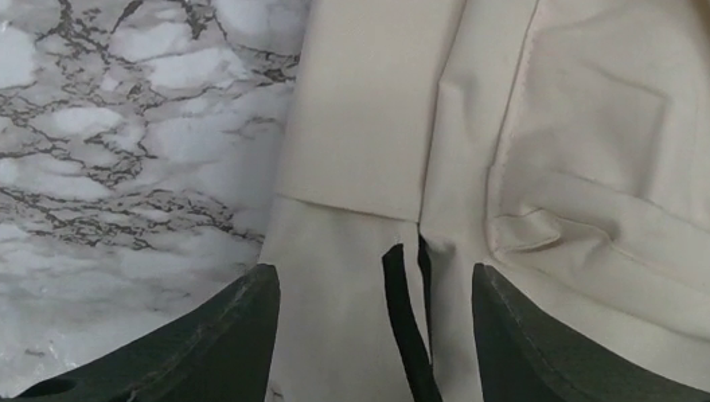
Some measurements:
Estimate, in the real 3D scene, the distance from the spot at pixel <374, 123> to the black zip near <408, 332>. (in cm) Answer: 7.8
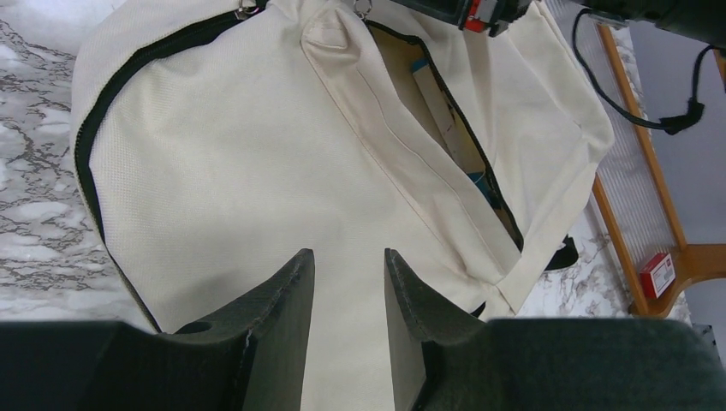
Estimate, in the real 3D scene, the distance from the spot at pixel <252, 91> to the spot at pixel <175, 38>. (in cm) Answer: 4.4
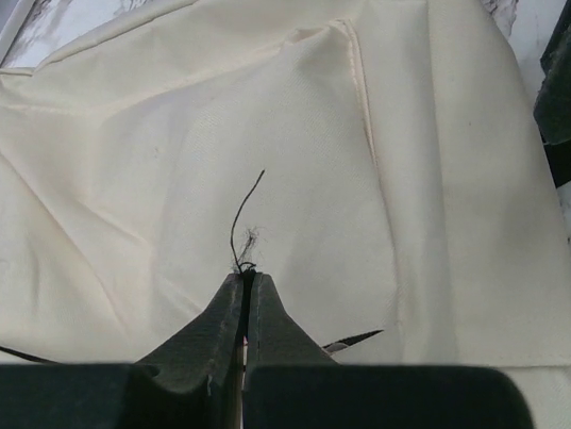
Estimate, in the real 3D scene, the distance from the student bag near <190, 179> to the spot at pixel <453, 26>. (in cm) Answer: 13.5
